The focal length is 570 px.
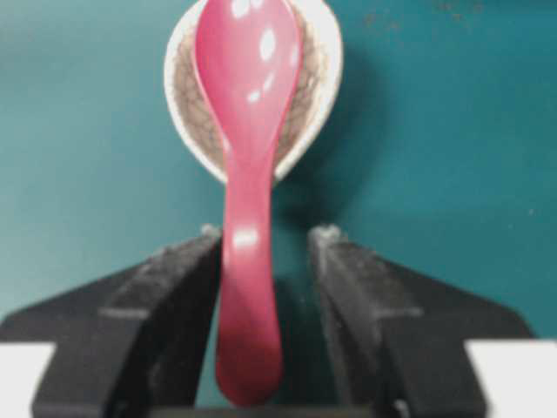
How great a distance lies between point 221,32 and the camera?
201 millimetres

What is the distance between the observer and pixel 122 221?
20.6 centimetres

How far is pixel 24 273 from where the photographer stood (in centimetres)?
20.0

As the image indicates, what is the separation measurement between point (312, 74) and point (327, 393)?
0.105 m

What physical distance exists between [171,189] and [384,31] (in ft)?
0.364

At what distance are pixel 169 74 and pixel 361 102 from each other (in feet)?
0.243

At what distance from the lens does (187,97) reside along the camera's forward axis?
203 mm

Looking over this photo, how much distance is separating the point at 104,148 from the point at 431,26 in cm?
14.3

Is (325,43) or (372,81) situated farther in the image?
(372,81)

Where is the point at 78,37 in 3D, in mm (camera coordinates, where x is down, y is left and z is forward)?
(-82, 90, 259)

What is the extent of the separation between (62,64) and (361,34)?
0.433 feet

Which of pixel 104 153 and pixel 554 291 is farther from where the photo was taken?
pixel 104 153

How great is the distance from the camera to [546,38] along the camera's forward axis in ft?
0.735

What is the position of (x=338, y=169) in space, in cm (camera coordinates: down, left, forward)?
(-1.7, -2.3, 20.6)

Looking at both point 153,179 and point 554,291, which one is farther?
point 153,179

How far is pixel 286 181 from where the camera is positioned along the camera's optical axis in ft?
0.677

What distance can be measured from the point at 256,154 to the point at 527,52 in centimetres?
12.4

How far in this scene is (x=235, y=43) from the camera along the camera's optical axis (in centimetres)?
20.0

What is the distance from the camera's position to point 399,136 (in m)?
0.210

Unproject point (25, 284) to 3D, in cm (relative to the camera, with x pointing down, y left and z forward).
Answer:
(2.3, 8.7, 19.8)

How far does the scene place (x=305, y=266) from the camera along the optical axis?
0.616 feet
